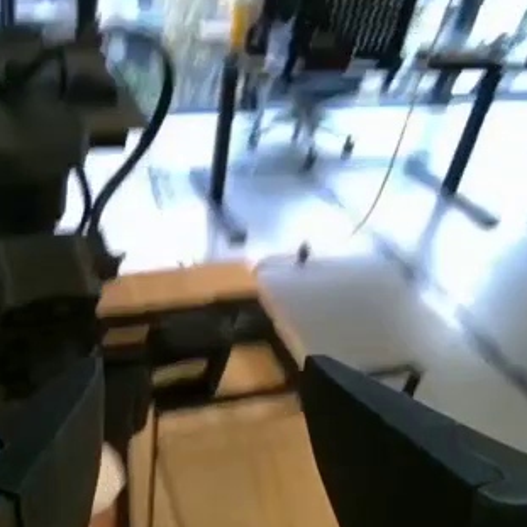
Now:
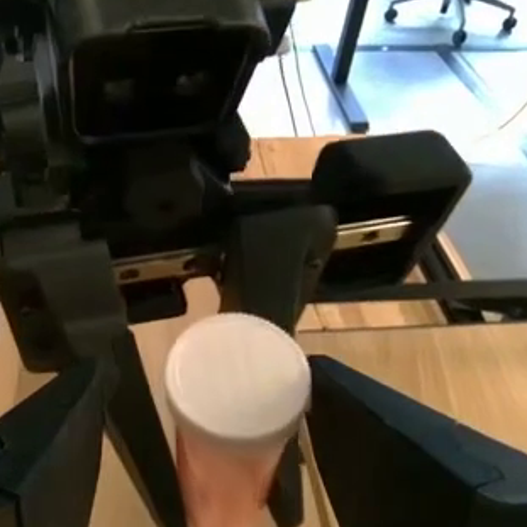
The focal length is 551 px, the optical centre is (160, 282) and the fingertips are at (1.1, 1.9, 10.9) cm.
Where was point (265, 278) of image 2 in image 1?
[110, 416]
